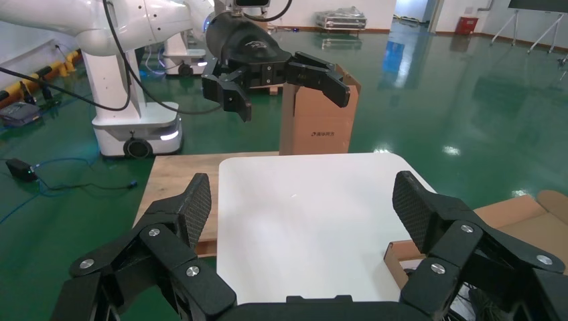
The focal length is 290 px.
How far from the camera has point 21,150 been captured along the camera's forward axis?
2.294 meters

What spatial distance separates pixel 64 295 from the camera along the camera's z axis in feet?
0.246

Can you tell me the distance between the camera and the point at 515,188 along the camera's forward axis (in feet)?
6.498

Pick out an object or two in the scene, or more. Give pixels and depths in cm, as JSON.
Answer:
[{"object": "upright carton", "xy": [319, 121], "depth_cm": 127.9}]

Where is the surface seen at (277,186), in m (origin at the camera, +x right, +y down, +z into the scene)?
(-0.022, 0.061, 0.795)

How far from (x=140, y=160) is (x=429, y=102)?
2.934 meters

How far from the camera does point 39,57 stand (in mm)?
3242

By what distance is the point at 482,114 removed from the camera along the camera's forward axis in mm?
2965

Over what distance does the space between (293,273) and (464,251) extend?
1.692 ft

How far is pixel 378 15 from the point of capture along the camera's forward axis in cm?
612.1

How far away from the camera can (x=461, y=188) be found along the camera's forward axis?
1.982 m

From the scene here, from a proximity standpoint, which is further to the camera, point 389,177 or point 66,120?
point 66,120

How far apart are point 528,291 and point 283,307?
0.071m

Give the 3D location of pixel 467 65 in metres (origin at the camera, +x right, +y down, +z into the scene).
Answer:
(2.766, -1.491, 4.402)

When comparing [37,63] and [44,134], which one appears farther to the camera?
[37,63]

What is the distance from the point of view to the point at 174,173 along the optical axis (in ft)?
6.245

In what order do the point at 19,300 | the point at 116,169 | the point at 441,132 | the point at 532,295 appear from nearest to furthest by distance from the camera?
the point at 532,295 < the point at 19,300 < the point at 116,169 < the point at 441,132

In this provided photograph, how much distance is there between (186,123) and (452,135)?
2.457m
